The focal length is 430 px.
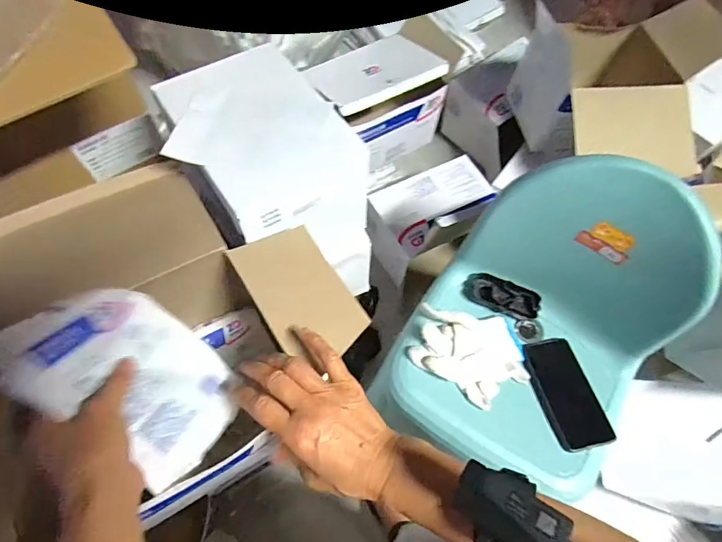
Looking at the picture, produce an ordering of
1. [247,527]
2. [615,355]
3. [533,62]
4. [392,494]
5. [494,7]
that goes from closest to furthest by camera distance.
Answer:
1. [392,494]
2. [615,355]
3. [247,527]
4. [533,62]
5. [494,7]

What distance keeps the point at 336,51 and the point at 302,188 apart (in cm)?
70.6

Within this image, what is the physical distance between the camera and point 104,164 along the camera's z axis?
2.379ft

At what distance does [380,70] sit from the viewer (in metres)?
0.849

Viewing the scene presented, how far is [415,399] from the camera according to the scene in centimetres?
62.0

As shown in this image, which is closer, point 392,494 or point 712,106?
point 392,494

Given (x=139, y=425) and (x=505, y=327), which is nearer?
(x=139, y=425)

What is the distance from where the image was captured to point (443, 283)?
0.718m

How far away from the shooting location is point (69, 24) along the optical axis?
1.486 feet

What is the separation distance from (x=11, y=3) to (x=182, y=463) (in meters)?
0.496

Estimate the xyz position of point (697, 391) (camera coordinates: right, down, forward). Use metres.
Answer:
(0.549, 0.196, 0.702)

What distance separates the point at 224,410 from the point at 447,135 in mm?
959

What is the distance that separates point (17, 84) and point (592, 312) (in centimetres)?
77.2

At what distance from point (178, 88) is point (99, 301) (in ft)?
1.024

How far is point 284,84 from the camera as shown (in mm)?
583

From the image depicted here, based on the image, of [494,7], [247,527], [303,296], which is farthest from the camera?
[494,7]

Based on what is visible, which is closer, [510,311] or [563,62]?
[510,311]

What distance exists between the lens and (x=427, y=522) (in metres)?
0.318

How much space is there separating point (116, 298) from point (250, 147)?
0.815ft

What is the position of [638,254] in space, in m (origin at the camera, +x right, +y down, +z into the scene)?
(0.367, -0.021, 0.568)

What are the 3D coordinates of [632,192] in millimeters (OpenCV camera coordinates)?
(343, -99, 543)

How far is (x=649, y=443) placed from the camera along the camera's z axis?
2.436 feet

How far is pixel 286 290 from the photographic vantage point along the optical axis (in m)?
0.470
